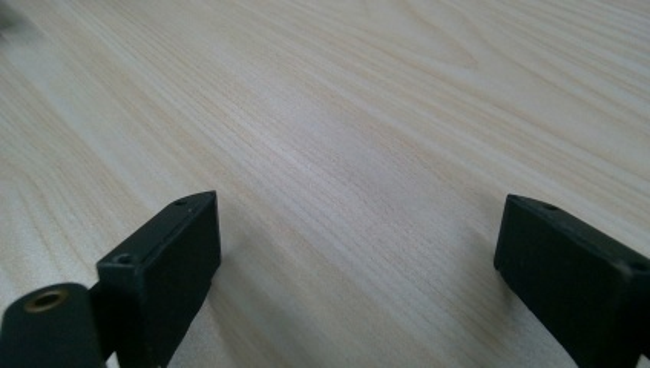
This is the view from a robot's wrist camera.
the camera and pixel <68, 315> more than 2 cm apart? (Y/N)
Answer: Y
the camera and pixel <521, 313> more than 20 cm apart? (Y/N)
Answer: N
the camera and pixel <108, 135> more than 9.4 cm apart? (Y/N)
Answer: Y
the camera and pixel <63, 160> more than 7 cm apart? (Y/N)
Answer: Y
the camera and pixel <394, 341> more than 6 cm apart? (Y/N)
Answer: Y
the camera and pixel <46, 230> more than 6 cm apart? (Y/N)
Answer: Y
